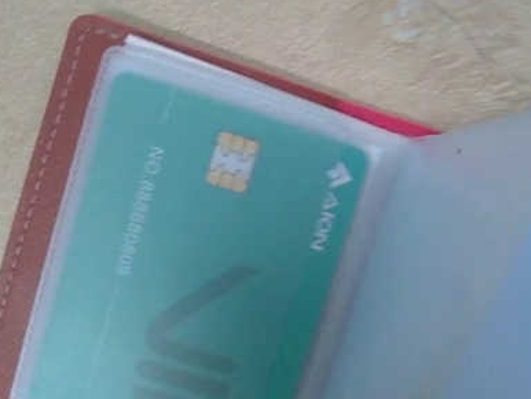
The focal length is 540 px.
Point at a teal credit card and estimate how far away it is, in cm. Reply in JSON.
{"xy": [190, 284], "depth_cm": 11.5}
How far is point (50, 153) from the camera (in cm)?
12.0
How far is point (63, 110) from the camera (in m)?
0.119
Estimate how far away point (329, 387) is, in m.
0.119
